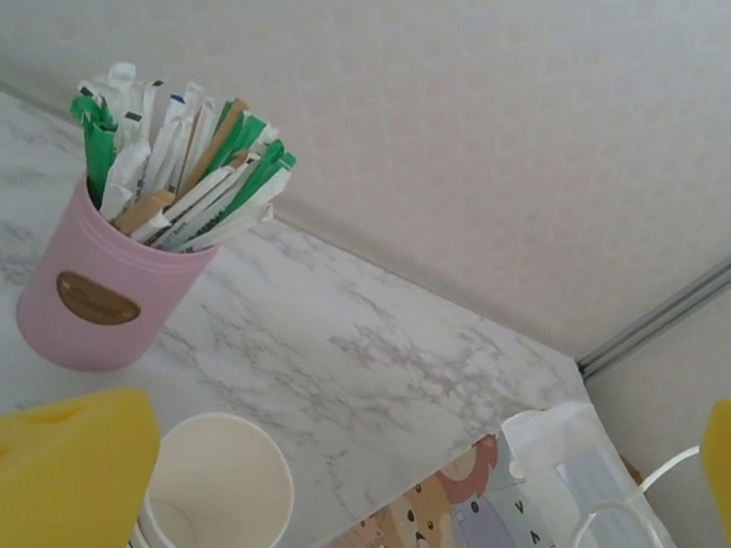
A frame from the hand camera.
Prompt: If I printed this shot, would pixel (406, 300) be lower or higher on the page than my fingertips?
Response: Higher.

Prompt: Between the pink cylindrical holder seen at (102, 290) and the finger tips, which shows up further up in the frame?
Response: The pink cylindrical holder seen at (102, 290).

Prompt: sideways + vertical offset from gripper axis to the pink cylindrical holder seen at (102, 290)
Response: Left by 0.230 m, down by 0.136 m.

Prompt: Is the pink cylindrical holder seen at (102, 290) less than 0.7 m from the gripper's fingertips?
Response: Yes.

